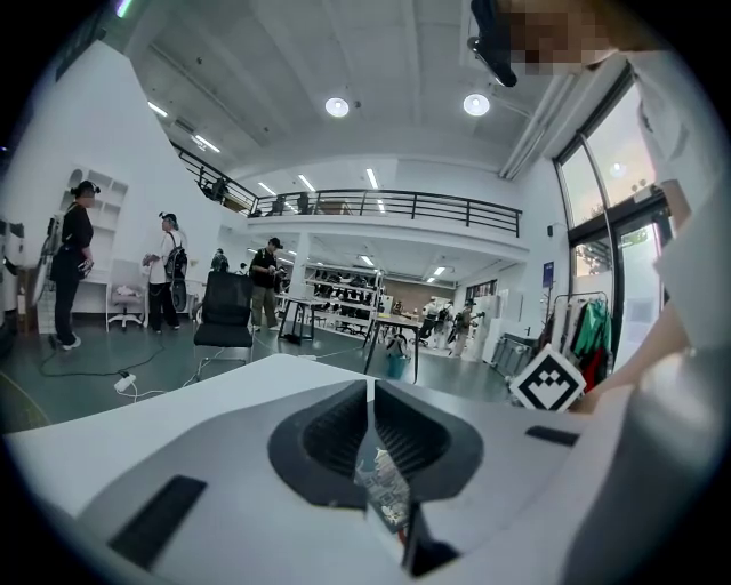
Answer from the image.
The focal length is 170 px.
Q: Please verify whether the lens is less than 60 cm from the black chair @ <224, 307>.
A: no
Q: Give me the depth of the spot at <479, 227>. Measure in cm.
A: The spot at <479, 227> sits about 349 cm away.
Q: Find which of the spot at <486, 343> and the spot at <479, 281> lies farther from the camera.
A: The spot at <479, 281> is the more distant one.
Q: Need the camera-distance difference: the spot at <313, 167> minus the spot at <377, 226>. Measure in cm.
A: Around 176 cm, I think.
